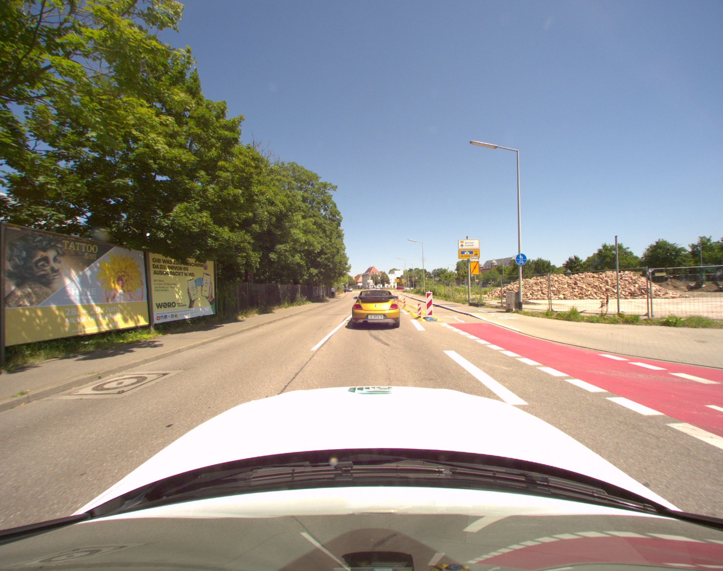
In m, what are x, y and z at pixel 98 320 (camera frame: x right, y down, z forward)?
(-7.69, 1.04, 7.76)

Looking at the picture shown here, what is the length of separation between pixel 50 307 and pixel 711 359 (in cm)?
1485

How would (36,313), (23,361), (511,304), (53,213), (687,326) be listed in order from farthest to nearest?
(511,304) > (687,326) > (53,213) > (36,313) > (23,361)

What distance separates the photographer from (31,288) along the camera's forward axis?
6.29m

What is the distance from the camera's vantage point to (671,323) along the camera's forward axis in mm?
9205

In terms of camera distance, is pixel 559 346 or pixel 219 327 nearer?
pixel 559 346

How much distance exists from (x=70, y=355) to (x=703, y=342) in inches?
615

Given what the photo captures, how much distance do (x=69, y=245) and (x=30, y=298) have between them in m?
1.58

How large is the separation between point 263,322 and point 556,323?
487 inches

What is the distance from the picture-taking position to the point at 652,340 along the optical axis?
731cm

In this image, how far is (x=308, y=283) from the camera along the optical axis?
31.6m

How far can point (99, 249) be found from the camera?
25.9ft

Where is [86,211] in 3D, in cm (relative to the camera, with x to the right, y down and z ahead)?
(-1072, -274, 1037)

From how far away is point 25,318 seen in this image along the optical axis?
6.15 meters

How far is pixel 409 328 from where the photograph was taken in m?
10.0

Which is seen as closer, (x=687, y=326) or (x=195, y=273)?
(x=687, y=326)

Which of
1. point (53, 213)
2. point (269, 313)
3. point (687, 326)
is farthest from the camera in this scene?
point (269, 313)

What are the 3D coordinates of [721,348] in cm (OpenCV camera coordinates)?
(824, 148, 629)

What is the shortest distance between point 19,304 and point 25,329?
0.59m

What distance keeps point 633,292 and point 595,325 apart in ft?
58.7

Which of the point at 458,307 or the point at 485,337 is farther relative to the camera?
the point at 458,307

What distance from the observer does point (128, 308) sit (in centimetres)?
874

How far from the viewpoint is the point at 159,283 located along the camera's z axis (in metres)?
10.1
